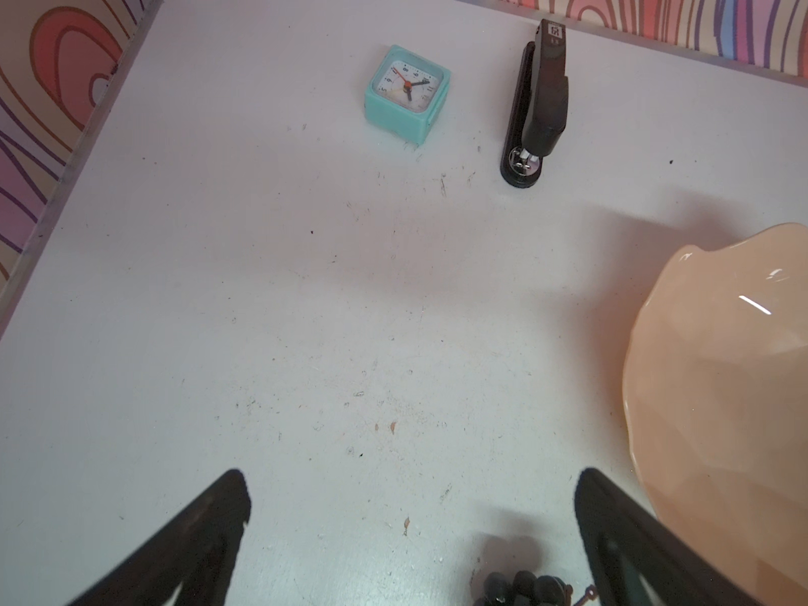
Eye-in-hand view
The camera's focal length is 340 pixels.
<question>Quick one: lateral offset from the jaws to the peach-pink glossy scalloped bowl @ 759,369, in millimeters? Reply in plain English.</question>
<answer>Relative to the jaws, the side-to-side position of the peach-pink glossy scalloped bowl @ 759,369 is 292 mm to the right.</answer>
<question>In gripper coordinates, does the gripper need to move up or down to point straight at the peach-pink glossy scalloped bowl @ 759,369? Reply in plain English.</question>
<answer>To aim directly at the peach-pink glossy scalloped bowl @ 759,369, the end effector must shift, in its own frame, down.</answer>
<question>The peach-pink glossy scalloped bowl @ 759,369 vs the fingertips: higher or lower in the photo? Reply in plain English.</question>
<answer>In the photo, the peach-pink glossy scalloped bowl @ 759,369 appears higher than the fingertips.</answer>
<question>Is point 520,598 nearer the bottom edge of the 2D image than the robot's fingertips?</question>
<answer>Yes.</answer>
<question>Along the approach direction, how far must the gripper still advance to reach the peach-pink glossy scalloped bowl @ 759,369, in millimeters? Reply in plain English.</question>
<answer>Moving straight along its axis, the tool tip reaches the level of the peach-pink glossy scalloped bowl @ 759,369 after 161 mm.</answer>
